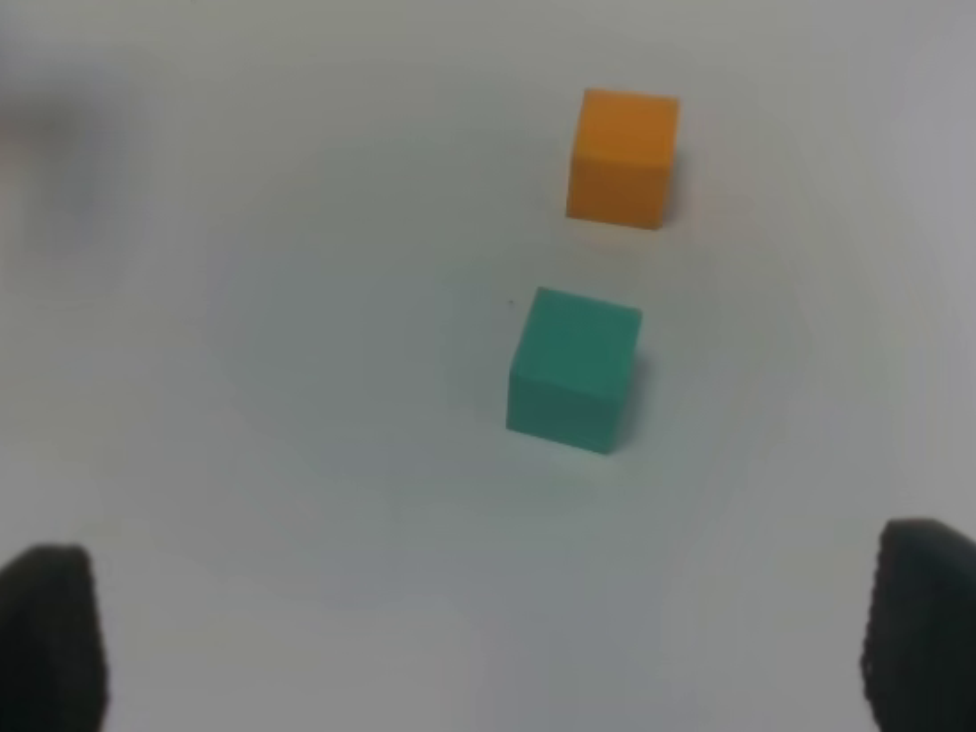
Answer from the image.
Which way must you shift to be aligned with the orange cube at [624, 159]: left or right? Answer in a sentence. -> Compared with the jaws, the orange cube at [624, 159] is off to the right.
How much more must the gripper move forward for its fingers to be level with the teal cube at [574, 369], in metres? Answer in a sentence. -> For the fingertips to be even with the teal cube at [574, 369], the arm must advance 0.244 m.
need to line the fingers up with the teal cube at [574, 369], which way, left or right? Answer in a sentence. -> Aligning the TCP with the teal cube at [574, 369] requires a shift to the right.
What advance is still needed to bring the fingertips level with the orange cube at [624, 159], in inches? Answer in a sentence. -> The gripper's remaining advance to be level with the orange cube at [624, 159] is 13.0 in.
